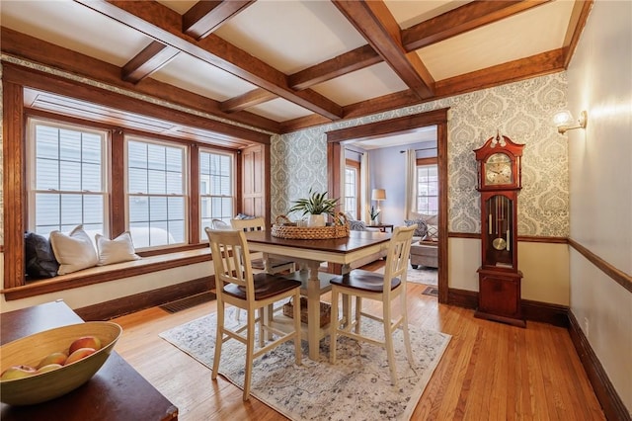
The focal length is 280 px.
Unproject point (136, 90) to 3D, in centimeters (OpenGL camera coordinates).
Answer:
(-195, 130, -306)

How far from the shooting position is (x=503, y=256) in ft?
9.62

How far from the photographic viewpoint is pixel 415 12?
208cm

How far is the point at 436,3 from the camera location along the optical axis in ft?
6.55

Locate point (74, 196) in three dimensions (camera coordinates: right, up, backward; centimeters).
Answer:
(-279, 17, -325)

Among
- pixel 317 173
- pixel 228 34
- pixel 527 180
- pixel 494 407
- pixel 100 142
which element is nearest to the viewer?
pixel 494 407

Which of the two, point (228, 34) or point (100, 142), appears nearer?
point (228, 34)

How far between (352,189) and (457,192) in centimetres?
431

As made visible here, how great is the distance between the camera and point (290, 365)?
206cm

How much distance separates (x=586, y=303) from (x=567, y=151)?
1.43m

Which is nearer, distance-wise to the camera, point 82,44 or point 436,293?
point 82,44

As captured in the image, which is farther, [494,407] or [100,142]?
[100,142]

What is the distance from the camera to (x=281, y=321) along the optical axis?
8.14ft

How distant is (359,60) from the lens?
2.55m

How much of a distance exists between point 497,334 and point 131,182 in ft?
14.7

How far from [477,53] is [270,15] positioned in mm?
1974

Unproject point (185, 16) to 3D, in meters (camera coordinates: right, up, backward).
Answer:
(-0.97, 1.43, -2.08)

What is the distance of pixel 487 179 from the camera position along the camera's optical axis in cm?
288

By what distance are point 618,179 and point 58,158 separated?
15.5 ft

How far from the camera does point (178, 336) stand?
2500mm

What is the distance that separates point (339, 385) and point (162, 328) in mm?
1817

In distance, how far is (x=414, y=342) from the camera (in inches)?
93.9

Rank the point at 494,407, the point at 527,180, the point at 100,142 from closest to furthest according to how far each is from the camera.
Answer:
the point at 494,407 → the point at 527,180 → the point at 100,142
